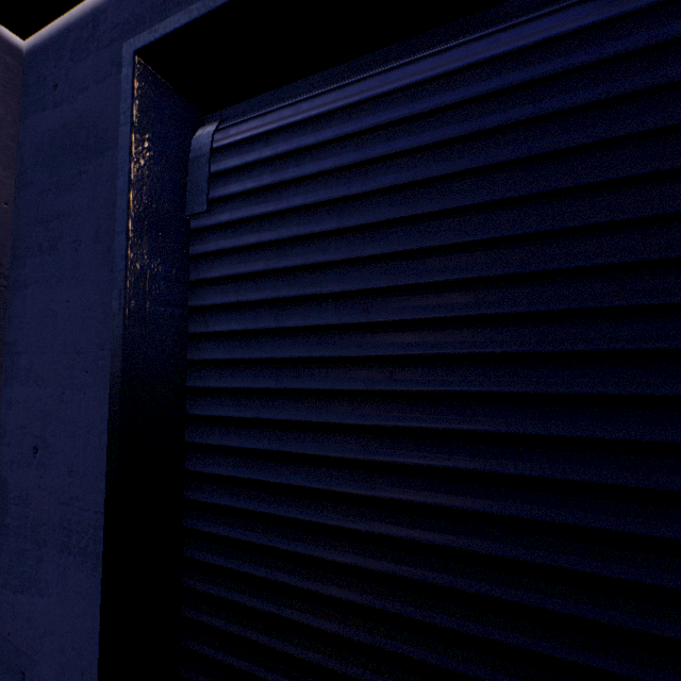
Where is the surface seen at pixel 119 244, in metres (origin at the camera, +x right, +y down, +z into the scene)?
(-0.96, -0.42, 1.48)

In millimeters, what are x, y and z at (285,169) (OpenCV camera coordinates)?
(-254, -791, 1577)

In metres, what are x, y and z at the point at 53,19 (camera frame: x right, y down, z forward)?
(-1.59, -1.78, 1.88)

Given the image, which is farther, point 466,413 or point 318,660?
point 318,660

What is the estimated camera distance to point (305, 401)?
4.78ft

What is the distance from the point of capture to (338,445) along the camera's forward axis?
4.55 ft

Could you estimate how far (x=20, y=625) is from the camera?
1652 millimetres

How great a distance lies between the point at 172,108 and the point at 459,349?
182 centimetres

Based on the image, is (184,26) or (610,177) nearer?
(610,177)

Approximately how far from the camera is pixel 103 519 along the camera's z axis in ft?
4.84

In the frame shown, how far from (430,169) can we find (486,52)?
462 millimetres

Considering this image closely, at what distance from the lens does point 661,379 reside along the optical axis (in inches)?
39.6

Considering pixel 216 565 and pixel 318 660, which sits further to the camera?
pixel 216 565

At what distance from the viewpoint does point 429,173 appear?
51.8 inches

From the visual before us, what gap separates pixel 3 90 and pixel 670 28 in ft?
10.1

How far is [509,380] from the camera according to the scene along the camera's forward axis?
3.81 feet

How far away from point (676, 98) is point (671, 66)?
0.10 metres

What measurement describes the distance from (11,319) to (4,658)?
5.58 feet

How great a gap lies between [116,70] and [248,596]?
2532 millimetres

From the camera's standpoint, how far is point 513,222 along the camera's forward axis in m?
1.19

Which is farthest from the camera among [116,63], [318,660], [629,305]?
[116,63]

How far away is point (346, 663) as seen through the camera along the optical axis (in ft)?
4.32

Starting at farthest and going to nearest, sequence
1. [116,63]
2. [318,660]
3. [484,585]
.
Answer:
1. [116,63]
2. [318,660]
3. [484,585]
